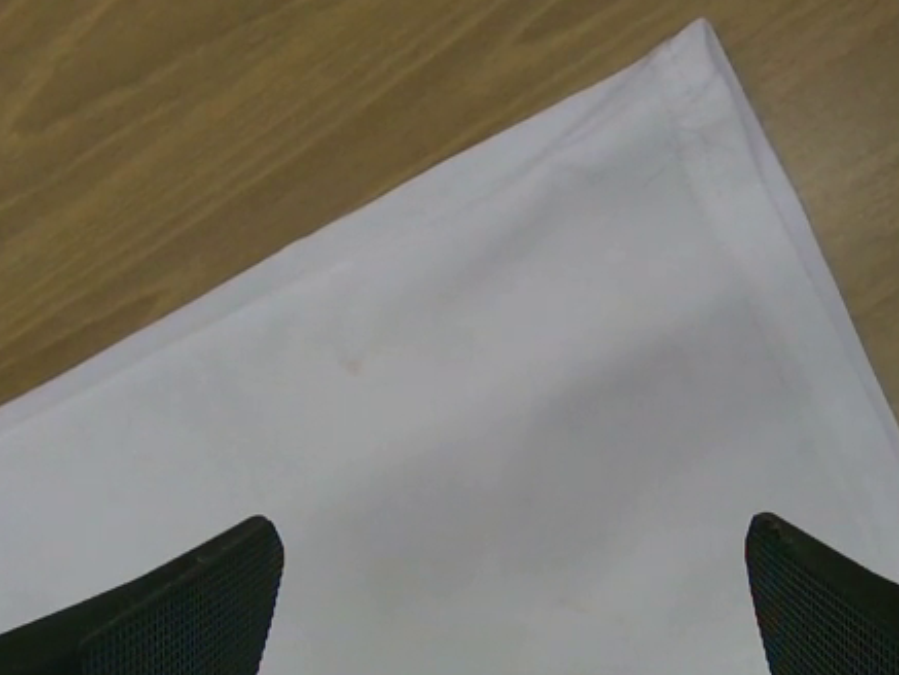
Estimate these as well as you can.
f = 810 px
How far forward of the tool tip is the white cloth at (515,400), along the tool axis? -> 9.2 cm
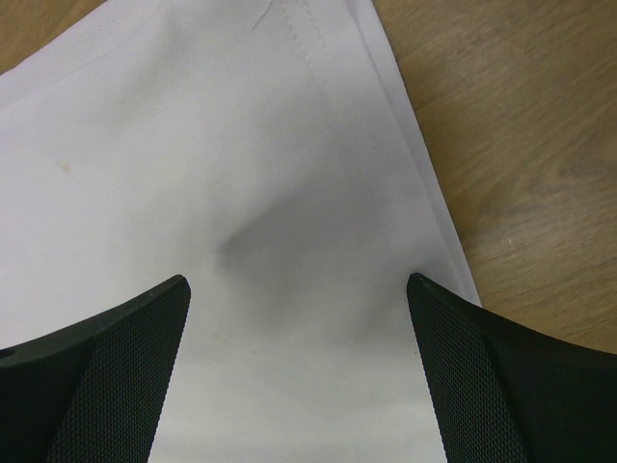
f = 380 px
How far forward of the tool tip is the white cloth at (226,144), along the tool axis? -> 4.3 cm
